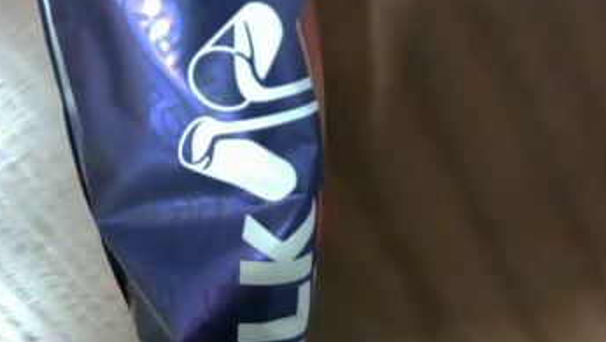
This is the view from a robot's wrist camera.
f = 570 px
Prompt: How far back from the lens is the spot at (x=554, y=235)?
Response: 11 centimetres

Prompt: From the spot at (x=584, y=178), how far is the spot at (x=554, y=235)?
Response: 1 centimetre

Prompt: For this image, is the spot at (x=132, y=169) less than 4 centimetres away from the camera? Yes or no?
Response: no

